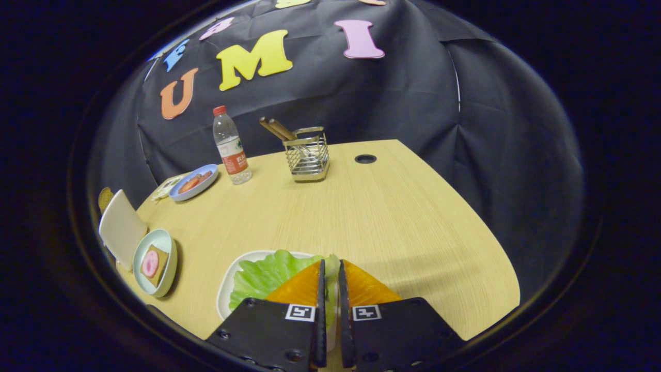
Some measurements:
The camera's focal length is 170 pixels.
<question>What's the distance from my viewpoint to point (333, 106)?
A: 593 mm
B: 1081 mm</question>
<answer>A</answer>
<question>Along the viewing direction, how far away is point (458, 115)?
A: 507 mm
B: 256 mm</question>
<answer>A</answer>
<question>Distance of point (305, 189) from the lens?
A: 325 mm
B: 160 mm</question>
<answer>A</answer>
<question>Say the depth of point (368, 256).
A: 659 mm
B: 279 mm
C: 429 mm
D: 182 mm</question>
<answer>D</answer>
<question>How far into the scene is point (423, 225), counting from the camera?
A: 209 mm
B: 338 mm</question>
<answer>A</answer>
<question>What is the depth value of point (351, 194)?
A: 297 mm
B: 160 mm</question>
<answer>A</answer>
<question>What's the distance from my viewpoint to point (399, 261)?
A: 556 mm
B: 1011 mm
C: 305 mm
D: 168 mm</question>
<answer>D</answer>
